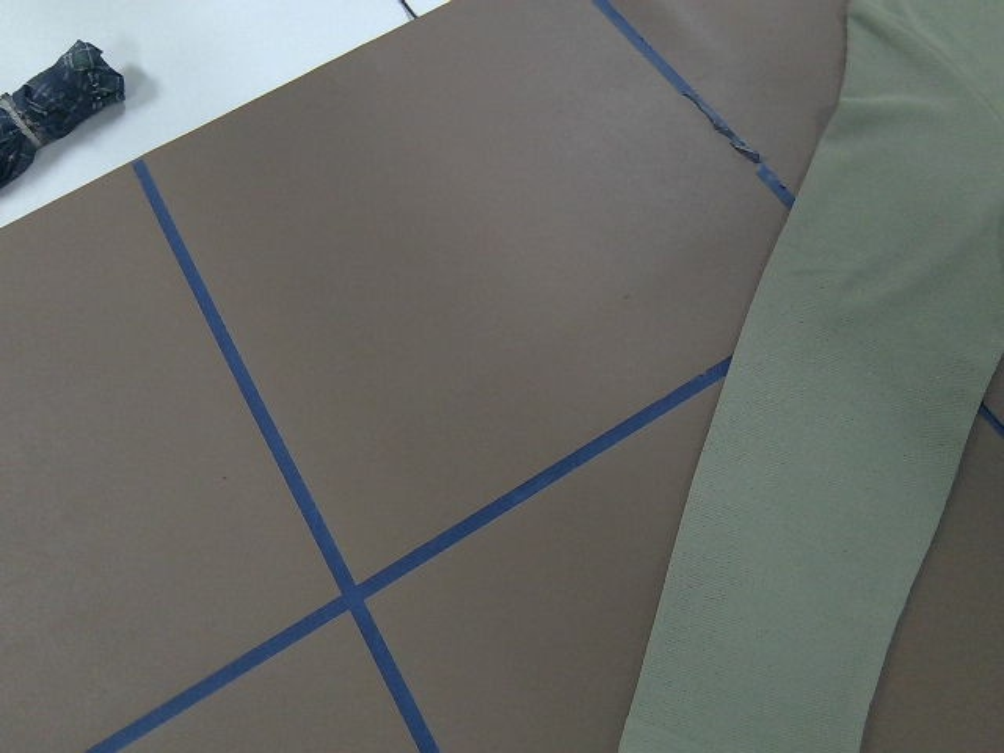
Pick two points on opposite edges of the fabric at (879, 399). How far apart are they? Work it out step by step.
Real size: about 14.9 cm
Edges: (737, 351), (968, 430)
Size in pixels = sqrt((968 - 737)^2 + (430 - 351)^2) = 244 px
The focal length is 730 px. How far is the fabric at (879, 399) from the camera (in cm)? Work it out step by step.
Depth = focal length * real size / size in pixels = 730 * 14.9 / 244 = 44.6 cm
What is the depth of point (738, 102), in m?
0.567
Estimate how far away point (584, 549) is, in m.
0.449
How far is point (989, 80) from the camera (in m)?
0.555
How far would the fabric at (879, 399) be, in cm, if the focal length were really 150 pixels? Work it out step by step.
Depth = focal length * real size / size in pixels = 150 * 14.9 / 244 = 9.2 cm
